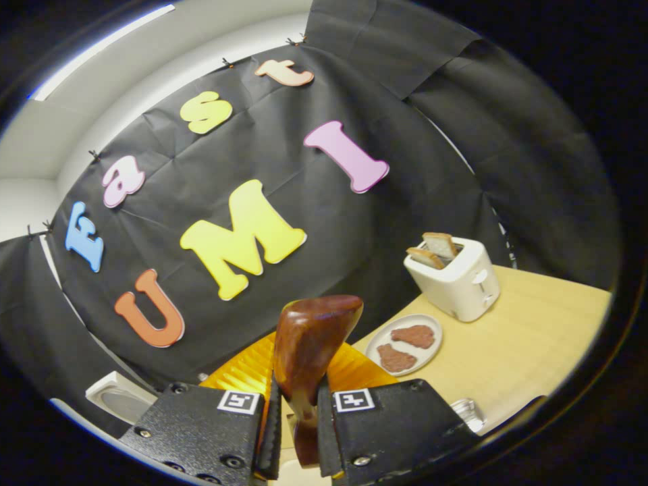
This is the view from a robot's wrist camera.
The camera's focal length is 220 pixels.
what depth is pixel column 205, row 196 at
Answer in cm. Round it.
about 64cm

Estimate depth: pixel column 348, row 208. Answer in cm. Round it.
about 68cm

What's the depth to pixel column 226, row 256 in cm? Round it.
about 64cm

Tell me the distance from the viewpoint to pixel column 374, row 116. Answer in cm. Round it.
about 70cm

Give the 3D distance separating pixel column 154, row 370 and pixel column 143, row 129. Answer in cm. Round it.
about 118cm

Pixel column 349, row 119 is how far from the camera in cm? Round it.
about 69cm

Tell me the distance between the camera and pixel column 154, row 370. Answer in cm. Round it.
about 51cm

What depth would a depth sensor at the camera report for pixel column 143, row 129 in cm? Round it.
about 57cm

